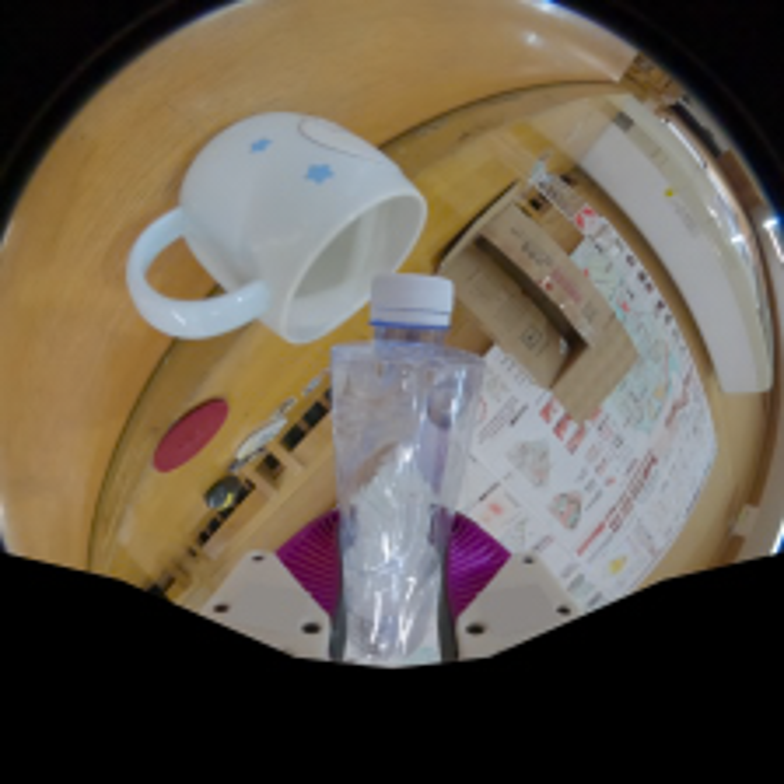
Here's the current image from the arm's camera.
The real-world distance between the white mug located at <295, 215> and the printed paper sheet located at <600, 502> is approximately 0.960 m.
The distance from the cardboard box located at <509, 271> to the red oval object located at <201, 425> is 0.541 m.
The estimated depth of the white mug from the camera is 0.077 m.
